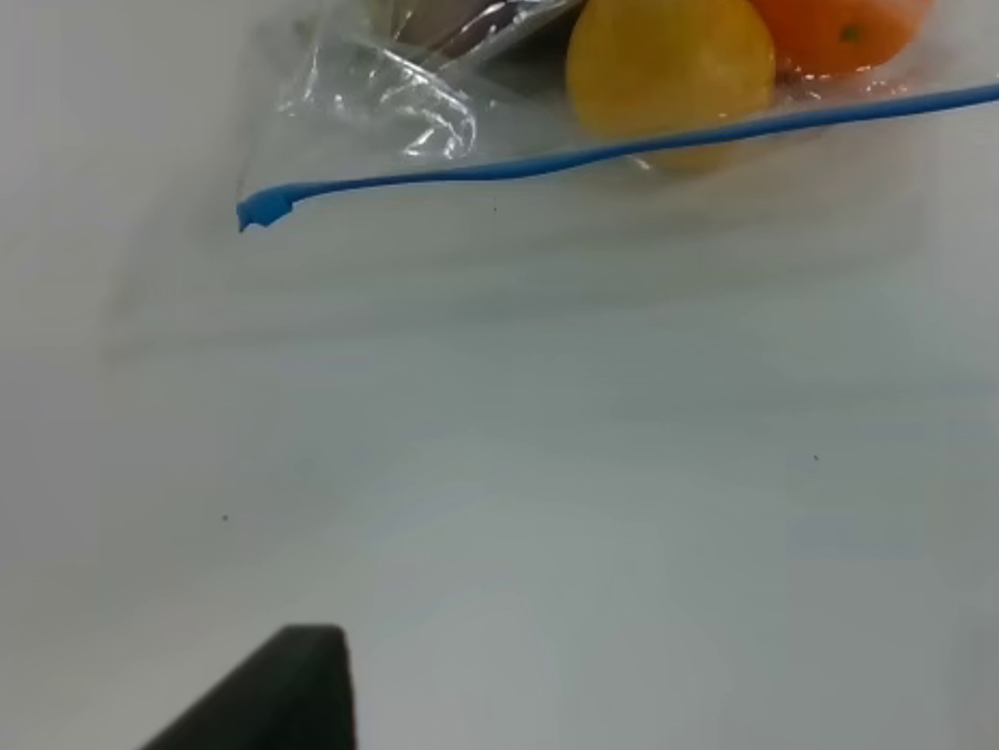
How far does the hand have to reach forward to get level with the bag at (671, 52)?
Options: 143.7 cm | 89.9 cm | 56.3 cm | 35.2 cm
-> 35.2 cm
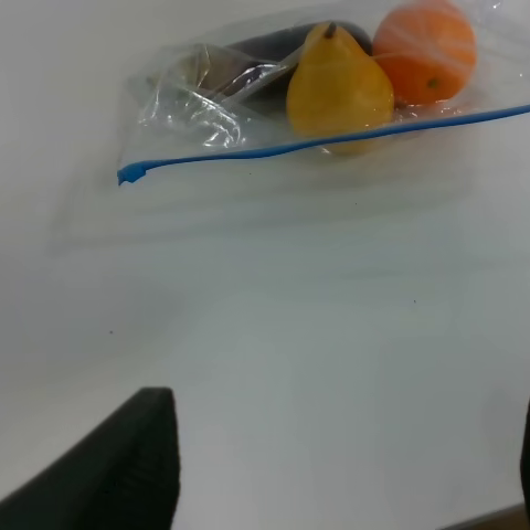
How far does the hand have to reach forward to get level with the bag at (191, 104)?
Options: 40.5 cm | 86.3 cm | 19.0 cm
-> 40.5 cm
